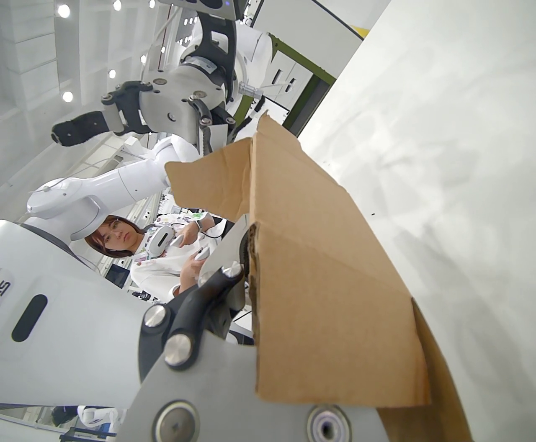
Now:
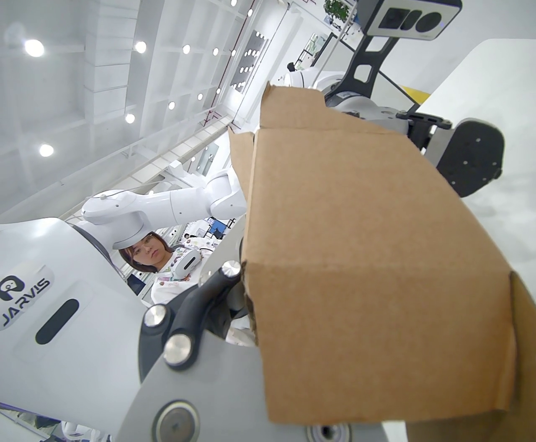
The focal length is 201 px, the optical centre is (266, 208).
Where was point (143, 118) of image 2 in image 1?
[82, 94]
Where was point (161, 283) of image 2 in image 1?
[138, 263]
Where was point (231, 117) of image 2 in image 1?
hidden
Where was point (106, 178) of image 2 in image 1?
[57, 170]
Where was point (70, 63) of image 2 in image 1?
out of view
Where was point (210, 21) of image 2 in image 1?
out of view
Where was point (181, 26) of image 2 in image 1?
out of view
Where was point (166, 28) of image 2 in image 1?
out of view
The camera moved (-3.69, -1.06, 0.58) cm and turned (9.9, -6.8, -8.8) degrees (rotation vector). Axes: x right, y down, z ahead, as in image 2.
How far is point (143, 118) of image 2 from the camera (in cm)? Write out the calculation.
Same point in image 1: (82, 94)
Lens distortion: too large to triangulate
Depth ≈ 458.5 cm
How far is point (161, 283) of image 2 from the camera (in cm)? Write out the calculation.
Same point in image 1: (138, 263)
Lens distortion: small
Corrected for the turn = (138, 263) rotated by (-9.9, 6.8, 8.8) degrees = (154, 278)
Shift in x = 154 - 161 = -7 px, too small to triangulate
Depth ≈ 86.8 cm
